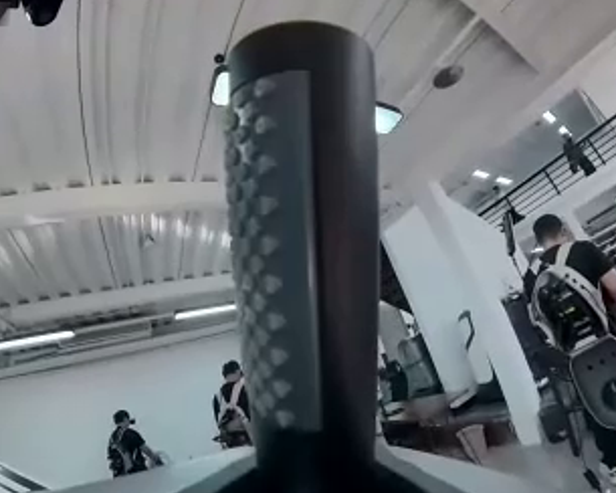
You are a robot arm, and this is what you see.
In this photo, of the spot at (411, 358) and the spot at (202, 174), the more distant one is the spot at (411, 358).
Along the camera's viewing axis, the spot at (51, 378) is 3.38 m out.
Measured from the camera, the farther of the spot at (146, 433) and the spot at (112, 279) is the spot at (146, 433).
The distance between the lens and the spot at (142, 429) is 3.58 m.
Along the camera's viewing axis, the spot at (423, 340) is 4.29 m out.
